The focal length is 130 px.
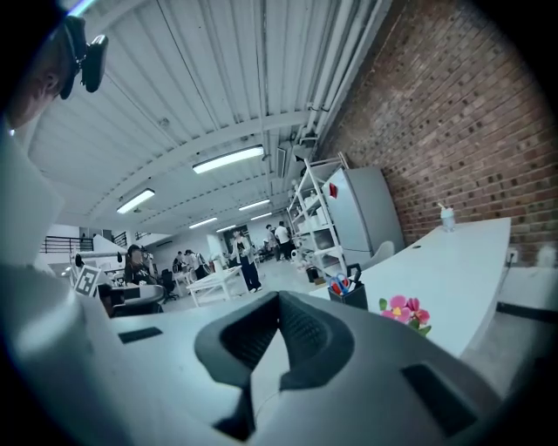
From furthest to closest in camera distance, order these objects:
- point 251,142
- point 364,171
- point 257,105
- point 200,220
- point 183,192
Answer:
point 200,220 → point 183,192 → point 251,142 → point 257,105 → point 364,171

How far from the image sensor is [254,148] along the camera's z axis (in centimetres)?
193.7

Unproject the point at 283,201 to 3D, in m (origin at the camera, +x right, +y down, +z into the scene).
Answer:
(0.141, -0.841, 4.872)

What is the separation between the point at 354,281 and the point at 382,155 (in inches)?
62.38

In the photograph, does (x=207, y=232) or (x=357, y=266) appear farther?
(x=207, y=232)

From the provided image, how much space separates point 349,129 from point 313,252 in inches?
97.50

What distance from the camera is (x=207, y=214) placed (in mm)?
4471

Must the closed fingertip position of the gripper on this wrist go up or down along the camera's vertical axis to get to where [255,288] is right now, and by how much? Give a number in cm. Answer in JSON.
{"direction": "down", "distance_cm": 146.5}

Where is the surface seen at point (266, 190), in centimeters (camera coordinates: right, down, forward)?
(-47.8, -118.5, 451.0)

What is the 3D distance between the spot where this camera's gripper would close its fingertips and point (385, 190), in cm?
166.4

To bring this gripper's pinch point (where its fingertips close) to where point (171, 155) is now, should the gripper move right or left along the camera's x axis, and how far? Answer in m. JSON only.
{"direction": "left", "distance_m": 1.780}

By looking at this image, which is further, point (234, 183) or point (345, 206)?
point (234, 183)

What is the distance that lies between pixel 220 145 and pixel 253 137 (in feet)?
2.05

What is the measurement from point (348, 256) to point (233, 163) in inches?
113.24

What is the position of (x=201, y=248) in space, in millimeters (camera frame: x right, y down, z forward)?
(-2892, 912, 4420)

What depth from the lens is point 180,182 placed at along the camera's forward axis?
2592mm

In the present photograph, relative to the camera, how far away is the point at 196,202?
3.69m

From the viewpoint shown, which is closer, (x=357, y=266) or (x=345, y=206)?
(x=357, y=266)

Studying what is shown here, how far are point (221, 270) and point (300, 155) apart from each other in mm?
2608

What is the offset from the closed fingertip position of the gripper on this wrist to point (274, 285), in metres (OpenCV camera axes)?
(-0.132, 1.414, 2.876)

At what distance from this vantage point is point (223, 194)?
379.5 centimetres

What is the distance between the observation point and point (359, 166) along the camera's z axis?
1631 mm

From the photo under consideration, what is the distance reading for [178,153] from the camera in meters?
1.67

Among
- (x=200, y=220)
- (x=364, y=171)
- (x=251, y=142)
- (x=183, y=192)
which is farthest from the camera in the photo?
(x=200, y=220)

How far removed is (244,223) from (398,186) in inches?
183.69

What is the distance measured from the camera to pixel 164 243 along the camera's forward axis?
4.18 metres

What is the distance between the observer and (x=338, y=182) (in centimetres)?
128.0
